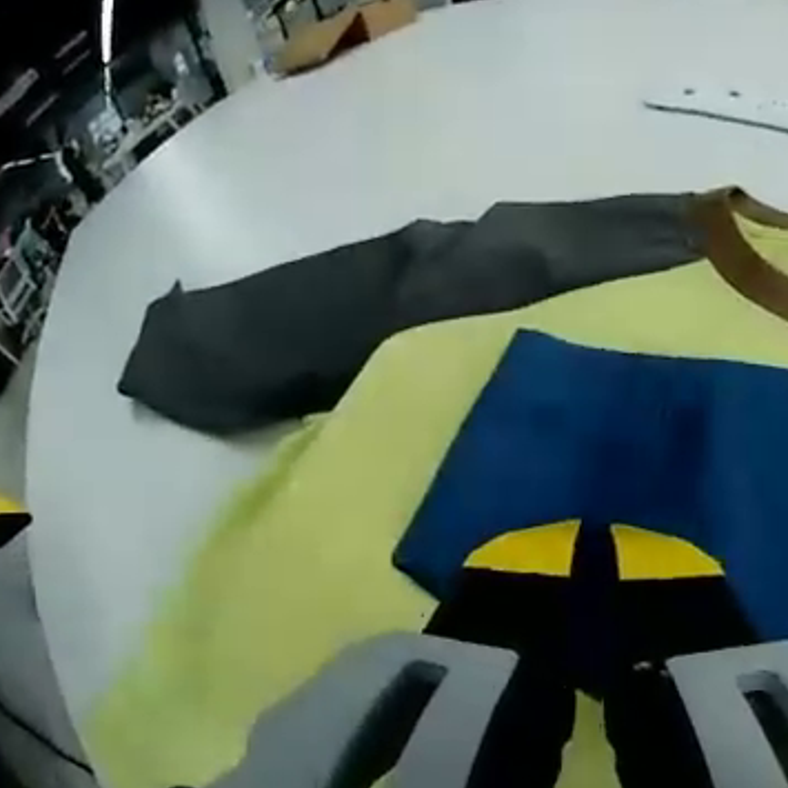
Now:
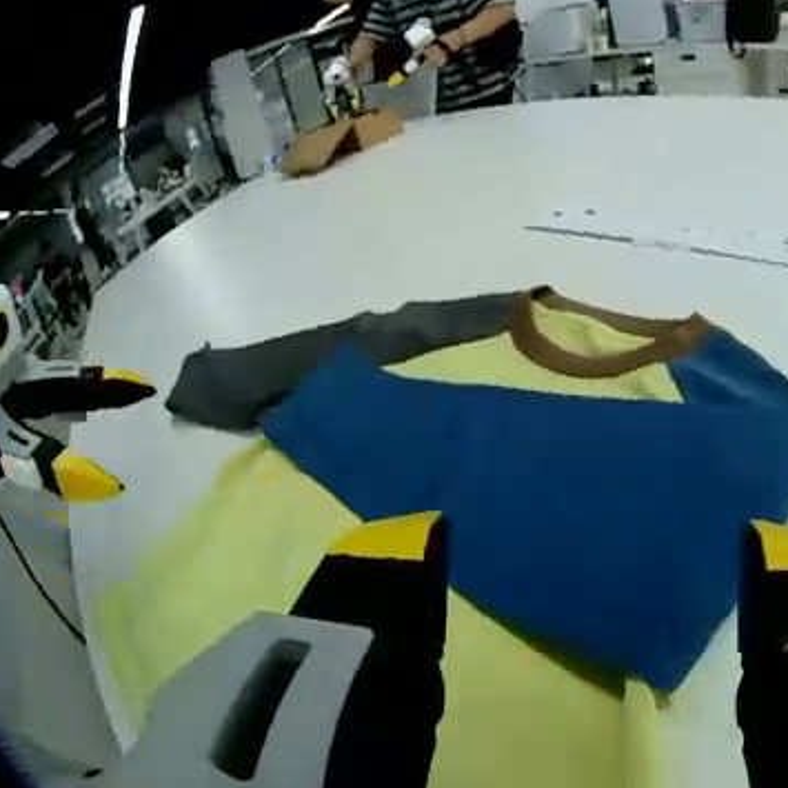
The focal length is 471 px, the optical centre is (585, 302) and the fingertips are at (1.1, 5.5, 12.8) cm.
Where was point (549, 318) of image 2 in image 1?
[772, 241]
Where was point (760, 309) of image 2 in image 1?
out of view
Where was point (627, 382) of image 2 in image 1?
out of view
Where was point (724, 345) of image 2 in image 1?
out of view
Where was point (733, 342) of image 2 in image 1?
out of view
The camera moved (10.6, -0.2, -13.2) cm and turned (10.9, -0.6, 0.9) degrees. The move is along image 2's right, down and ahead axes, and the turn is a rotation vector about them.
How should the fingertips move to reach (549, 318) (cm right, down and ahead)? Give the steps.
Match in image 1: (772, 241)
Lens distortion: small
With the camera's turn undone = (772, 241) rotated by (-10.9, 0.6, -0.9) degrees = (776, 328)
Disparity in x = 776 - 549 = 227 px
Pixels from centre = 776 - 585 = 191 px
Depth = (focal length * move right - pixels from centre * move ahead) / disparity = (471 * 10.6 - 191 * (-13.2)) / 227 = (4992.6 - (-2521.2)) / 227 = 7513.8 / 227 = 33.1 cm
Right of the camera = (x - centre x) * depth / focal length = (549 - 585) * 33.1 / 471 = -2.5 cm
Down from the camera = (y - centre y) * depth / focal length = (318 - 302) * 33.1 / 471 = 1.1 cm
Offset = (right, down, depth) - fingertips = (-2.5, 1.1, 33.1) - (1.1, 5.5, 12.8) = (-3.6, -4.4, 20.3) cm
Between the fingers? no
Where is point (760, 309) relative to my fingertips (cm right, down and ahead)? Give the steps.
Match in image 1: out of view, so can't triangulate
Estimated depth: about 30.0 cm
Right of the camera: about 11.7 cm
Down from the camera: about 0.5 cm
Offset = (right, down, depth) - fingertips = (11.7, 0.5, 30.0) - (1.1, 5.5, 12.8) = (10.6, -5.0, 17.2) cm
Between the fingers? no
